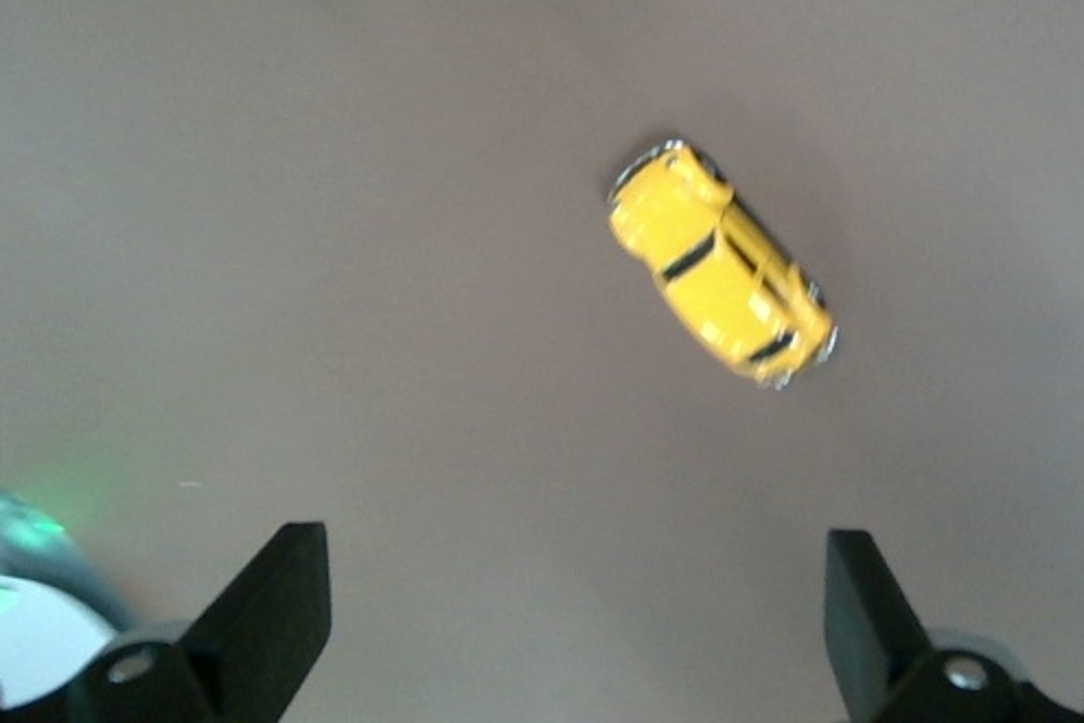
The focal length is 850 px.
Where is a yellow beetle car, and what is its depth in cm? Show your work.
Pixel: (734, 288)
Edge pixels: (631, 162), (804, 369)
Size in the image = √((804 − 631)² + (369 − 162)²) = 270 px
Physical size ≈ 11.0 cm
Distance = focal length × physical size ÷ size in the image = 850 × 11.0 ÷ 270 = 34.6 cm
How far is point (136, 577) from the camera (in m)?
0.525
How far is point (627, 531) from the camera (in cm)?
42.6
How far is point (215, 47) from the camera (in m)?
0.385
